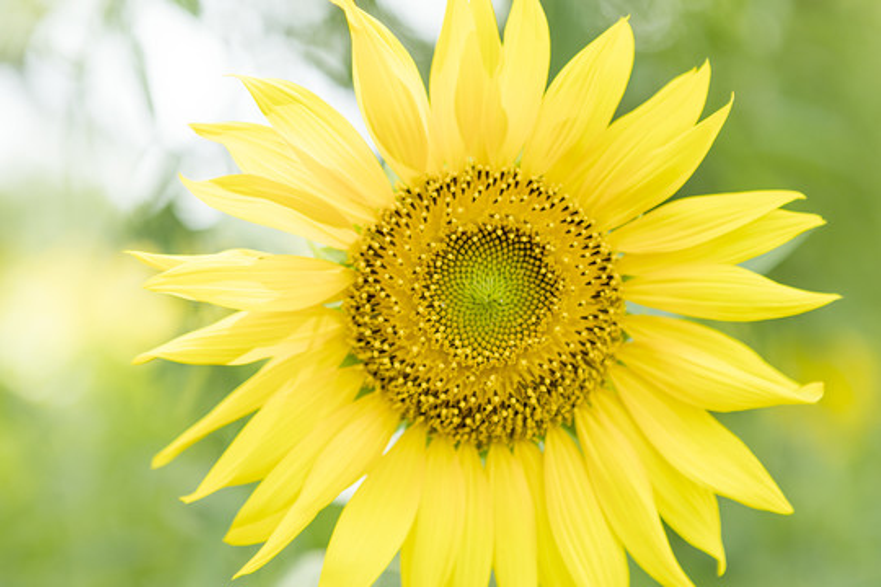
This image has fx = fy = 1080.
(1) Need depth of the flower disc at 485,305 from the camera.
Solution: 30.0 cm.
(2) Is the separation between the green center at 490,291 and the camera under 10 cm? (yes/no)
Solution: No.
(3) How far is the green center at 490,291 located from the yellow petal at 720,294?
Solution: 6.2 cm.
